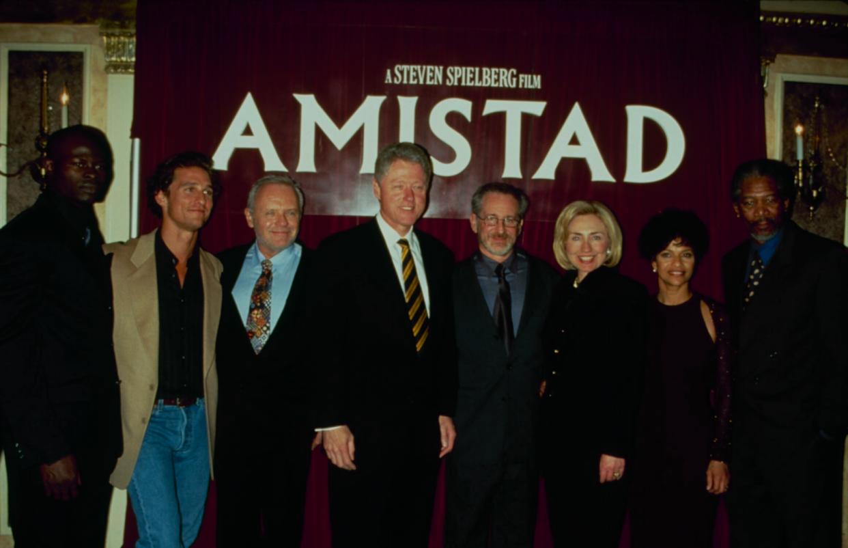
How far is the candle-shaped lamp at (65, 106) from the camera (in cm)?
267.4
